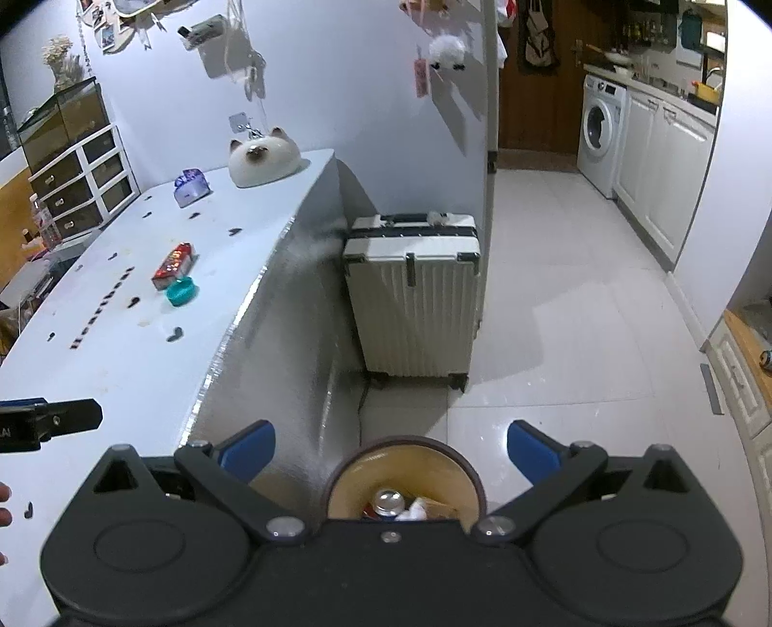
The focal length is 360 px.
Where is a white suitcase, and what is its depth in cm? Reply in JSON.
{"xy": [415, 299], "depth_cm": 93.5}
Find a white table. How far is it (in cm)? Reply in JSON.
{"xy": [121, 338], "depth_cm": 43.6}
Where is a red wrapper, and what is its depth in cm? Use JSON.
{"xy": [172, 259], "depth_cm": 51.5}
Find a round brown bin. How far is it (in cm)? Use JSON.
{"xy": [449, 463], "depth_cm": 54.2}
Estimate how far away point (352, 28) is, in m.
0.613
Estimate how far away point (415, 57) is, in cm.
66.3
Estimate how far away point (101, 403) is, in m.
0.352
